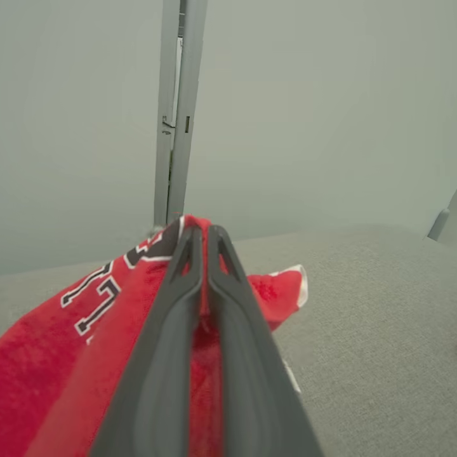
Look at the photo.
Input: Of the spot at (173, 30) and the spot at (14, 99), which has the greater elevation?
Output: spot at (173, 30)
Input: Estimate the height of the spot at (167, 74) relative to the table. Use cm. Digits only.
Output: 22.1
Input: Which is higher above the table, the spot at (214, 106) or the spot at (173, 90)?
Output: spot at (173, 90)
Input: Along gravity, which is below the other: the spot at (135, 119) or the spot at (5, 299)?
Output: spot at (5, 299)
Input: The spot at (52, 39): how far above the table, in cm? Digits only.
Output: 26.0
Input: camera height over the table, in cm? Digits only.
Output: 25.5
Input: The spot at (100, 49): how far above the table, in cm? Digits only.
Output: 25.3
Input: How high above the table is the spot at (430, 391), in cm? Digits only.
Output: 0.0
